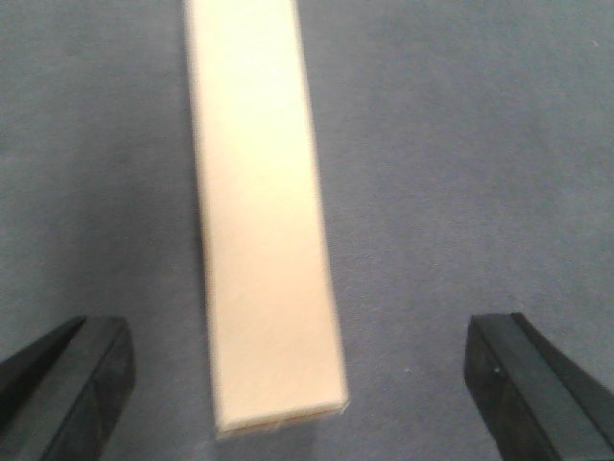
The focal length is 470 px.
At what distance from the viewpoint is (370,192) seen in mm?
389

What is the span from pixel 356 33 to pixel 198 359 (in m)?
0.30

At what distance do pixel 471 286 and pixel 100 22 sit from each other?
0.37 meters

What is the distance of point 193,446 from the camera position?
0.30 metres

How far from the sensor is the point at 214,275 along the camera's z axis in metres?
0.20

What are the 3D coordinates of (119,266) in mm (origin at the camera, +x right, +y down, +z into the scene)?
(-130, 42, 350)

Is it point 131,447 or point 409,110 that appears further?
point 409,110

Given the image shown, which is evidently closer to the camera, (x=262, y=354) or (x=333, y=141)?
(x=262, y=354)

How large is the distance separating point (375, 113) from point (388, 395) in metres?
0.22

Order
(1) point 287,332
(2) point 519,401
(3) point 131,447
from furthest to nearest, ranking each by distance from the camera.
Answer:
(3) point 131,447, (1) point 287,332, (2) point 519,401

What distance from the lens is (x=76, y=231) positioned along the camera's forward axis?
1.155ft

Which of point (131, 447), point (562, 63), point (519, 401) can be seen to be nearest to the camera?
point (519, 401)

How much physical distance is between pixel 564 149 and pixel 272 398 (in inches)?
14.00

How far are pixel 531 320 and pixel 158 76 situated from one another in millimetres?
357

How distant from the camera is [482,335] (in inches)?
3.92

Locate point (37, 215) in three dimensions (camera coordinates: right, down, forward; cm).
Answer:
(-19.0, 0.5, 35.1)

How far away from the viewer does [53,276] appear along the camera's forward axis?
1.125 feet

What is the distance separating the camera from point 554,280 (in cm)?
39.2

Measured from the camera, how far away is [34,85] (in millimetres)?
374

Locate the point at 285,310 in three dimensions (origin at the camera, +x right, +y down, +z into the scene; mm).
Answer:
(-5, 42, 197)

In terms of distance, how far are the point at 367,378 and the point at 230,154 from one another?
224mm

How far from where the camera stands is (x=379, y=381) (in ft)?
1.16

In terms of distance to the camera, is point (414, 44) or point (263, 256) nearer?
point (263, 256)
